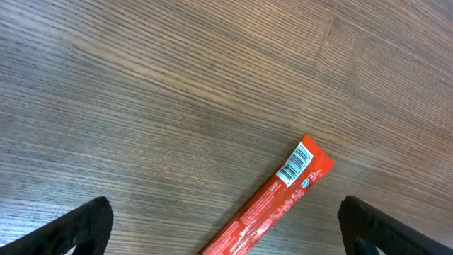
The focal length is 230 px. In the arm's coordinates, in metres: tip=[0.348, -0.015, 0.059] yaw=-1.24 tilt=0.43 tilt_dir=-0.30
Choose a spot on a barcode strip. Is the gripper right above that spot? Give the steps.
Barcode strip: at (299, 159)
Going straight down, the gripper lands at: (199, 163)
Gap right in the picture ~ 0.076 m
Gap up in the picture ~ 0.000 m
Picture right, in the arm's axes = (cos(yaw), sin(yaw)) = (cos(-1.24), sin(-1.24)) = (0.325, -0.946)
Picture up, in the arm's axes = (-sin(yaw), cos(yaw)) = (0.946, 0.325)
Move = gap right * picture right + gap up * picture up = 0.076 * (0.325, -0.946) + 0.000 * (0.946, 0.325) = (0.025, -0.072) m
New position = tip + move = (0.348, -0.015) + (0.025, -0.072) = (0.373, -0.087) m
Length of the move = sqrt(0.025**2 + (-0.072)**2) = 0.076 m
Lined up (within 0.02 m)? 0.076 >= 0.02, so no
